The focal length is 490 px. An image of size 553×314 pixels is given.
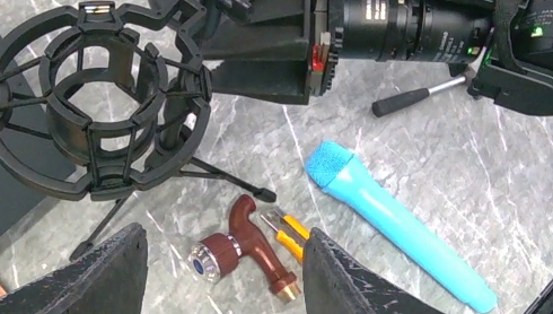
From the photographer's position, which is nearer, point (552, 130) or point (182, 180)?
point (182, 180)

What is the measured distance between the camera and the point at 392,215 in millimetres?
492

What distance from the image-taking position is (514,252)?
0.56m

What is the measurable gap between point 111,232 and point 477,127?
0.46 metres

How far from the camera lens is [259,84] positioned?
1.215ft

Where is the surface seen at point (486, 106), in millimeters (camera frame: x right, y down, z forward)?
(268, -63, 642)

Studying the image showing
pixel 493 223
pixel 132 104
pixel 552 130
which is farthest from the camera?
pixel 552 130

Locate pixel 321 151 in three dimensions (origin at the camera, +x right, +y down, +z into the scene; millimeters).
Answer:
(44, -5, 495)

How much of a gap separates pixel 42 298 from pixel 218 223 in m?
0.38

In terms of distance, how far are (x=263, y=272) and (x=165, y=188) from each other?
124 millimetres

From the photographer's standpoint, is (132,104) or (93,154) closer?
(93,154)

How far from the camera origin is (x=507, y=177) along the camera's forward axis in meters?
0.60

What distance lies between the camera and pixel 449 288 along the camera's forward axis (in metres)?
0.50

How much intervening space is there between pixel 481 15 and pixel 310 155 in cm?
21.4

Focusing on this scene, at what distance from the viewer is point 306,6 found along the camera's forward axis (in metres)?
0.32

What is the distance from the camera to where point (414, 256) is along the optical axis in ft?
1.64

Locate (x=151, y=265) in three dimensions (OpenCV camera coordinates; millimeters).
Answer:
(-113, 98, 429)

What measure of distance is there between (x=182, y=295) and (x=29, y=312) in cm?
36.5

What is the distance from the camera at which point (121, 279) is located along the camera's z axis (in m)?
0.11

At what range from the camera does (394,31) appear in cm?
34.3

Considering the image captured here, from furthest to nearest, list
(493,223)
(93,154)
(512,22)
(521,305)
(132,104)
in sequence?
(493,223) → (521,305) → (132,104) → (512,22) → (93,154)

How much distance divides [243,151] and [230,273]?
0.13m

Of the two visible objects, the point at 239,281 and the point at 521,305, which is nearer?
the point at 239,281
